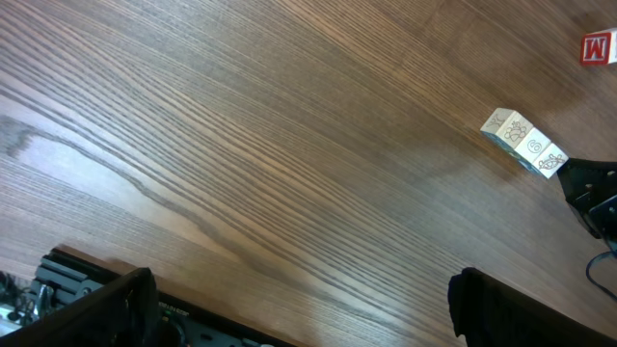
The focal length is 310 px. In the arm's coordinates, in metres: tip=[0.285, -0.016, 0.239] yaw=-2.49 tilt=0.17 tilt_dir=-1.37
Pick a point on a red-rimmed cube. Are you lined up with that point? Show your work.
Red-rimmed cube: at (599, 52)
Going straight down, the gripper lands at: (290, 136)
Error right in the picture ≈ 0.313 m
Error up in the picture ≈ 0.088 m
Picture right, in the arm's axes = (cos(yaw), sin(yaw)) = (cos(-2.49), sin(-2.49)) = (-0.795, -0.606)
Picture up, in the arm's axes = (-sin(yaw), cos(yaw)) = (0.606, -0.795)
Move = error right * picture right + error up * picture up = 0.313 * (-0.795, -0.606) + 0.088 * (0.606, -0.795) = (-0.196, -0.260) m
New position = tip + move = (0.285, -0.016) + (-0.196, -0.260) = (0.089, -0.276) m
Length of the move = sqrt((-0.196)^2 + (-0.260)^2) = 0.326 m
Lined up (within 0.02 m)? 0.326 >= 0.02, so no
